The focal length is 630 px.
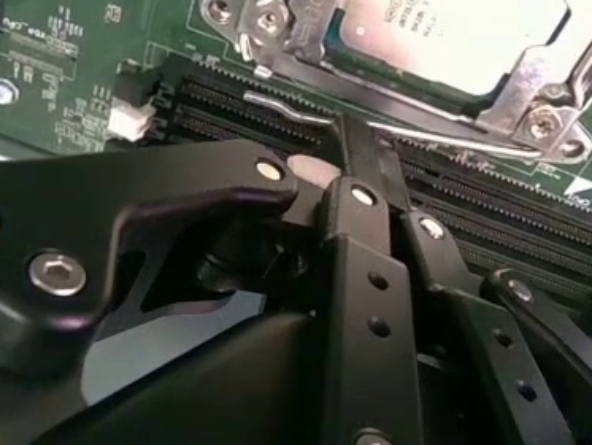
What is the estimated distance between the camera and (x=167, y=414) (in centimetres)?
6.7

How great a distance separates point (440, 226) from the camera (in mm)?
127

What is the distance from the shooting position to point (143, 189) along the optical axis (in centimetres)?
9.0

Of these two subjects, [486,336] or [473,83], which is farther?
[473,83]

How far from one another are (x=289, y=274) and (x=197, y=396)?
44 mm

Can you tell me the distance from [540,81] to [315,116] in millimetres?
56

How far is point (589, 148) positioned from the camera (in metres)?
0.157

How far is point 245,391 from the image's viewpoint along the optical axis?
0.074m

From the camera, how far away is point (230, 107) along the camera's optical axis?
163 mm

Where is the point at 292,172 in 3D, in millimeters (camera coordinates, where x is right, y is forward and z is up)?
(-1, 116, 9)

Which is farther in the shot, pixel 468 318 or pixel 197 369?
pixel 468 318

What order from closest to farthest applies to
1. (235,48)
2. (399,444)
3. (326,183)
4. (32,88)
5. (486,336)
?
(399,444) < (486,336) < (326,183) < (235,48) < (32,88)

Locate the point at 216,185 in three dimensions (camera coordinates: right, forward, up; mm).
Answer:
(-13, 100, 6)

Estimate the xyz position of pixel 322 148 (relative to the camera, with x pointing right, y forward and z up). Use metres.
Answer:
(0.007, 0.152, 0.018)

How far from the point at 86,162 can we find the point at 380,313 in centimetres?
4.6

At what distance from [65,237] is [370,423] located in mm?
41

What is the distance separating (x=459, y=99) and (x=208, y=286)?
0.081 meters

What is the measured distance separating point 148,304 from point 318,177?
4.4 centimetres

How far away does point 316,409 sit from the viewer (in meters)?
0.070

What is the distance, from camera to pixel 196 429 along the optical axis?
67 mm

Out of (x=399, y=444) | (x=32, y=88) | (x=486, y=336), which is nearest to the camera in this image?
(x=399, y=444)

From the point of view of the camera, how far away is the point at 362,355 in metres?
0.077
